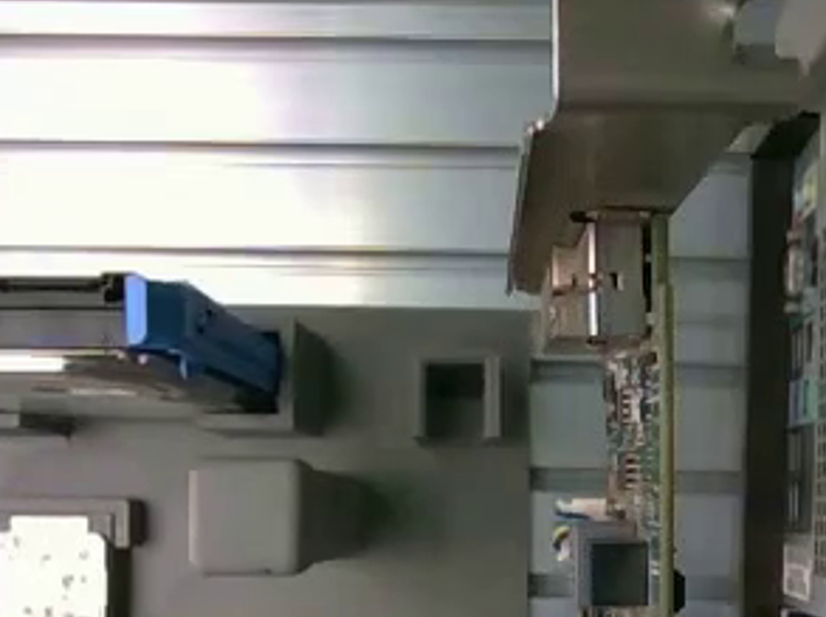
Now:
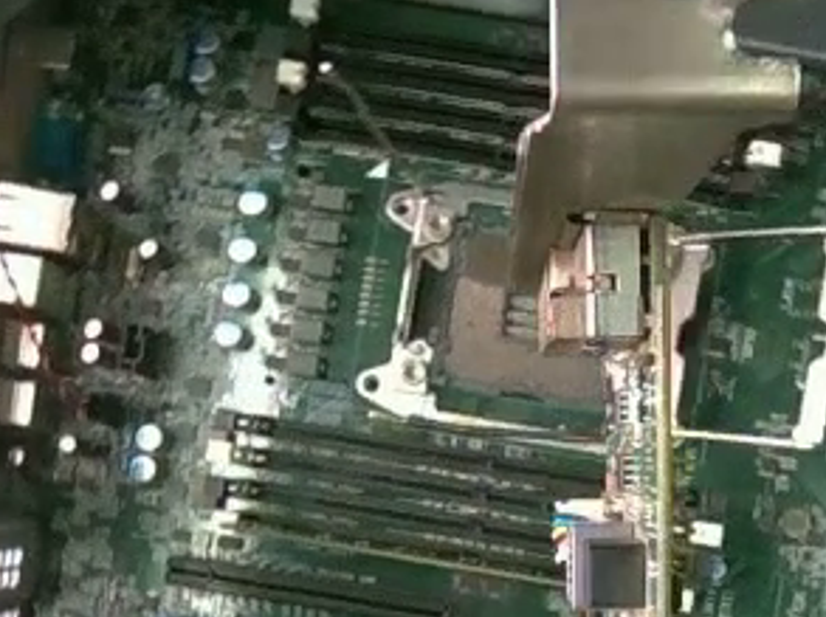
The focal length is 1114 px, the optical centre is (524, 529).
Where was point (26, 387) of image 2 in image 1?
out of view
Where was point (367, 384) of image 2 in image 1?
out of view
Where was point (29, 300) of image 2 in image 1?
out of view
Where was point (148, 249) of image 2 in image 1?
out of view
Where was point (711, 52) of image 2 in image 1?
moved
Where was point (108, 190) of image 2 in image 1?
out of view
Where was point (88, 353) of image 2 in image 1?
out of view
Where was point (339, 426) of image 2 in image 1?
out of view
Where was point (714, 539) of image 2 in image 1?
out of view
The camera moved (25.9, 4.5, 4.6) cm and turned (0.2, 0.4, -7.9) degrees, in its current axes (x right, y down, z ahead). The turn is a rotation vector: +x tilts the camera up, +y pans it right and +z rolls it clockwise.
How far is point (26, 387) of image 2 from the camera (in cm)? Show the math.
Match in image 1: out of view, so can't triangulate
Estimated depth ≈ 33.4 cm
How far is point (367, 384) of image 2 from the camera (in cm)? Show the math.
Match in image 1: out of view, so can't triangulate
Estimated depth ≈ 34.8 cm
